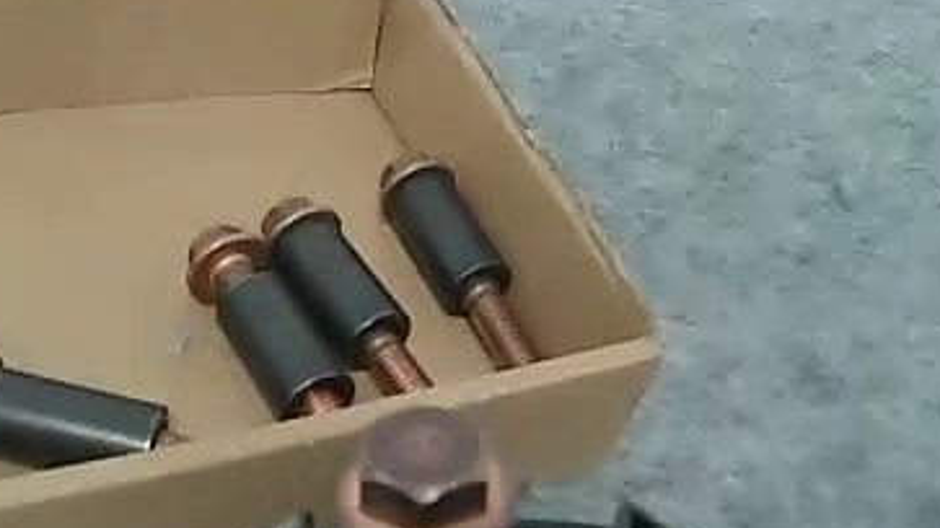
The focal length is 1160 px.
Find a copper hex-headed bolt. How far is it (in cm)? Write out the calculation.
Position in the image: (438, 229)
Endpoints: (427, 282), (492, 244)
Span in pixels = sqrt((492 - 427)^2 + (282 - 244)^2) = 75 px
Actual span: about 1.8 cm
Distance from the camera = focal length * actual span / span in pixels = 1160 * 1.8 / 75 = 27.8 cm
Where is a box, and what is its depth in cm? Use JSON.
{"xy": [11, 138], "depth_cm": 29.6}
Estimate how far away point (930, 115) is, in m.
0.40
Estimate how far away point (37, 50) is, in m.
0.29
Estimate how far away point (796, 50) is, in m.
0.41
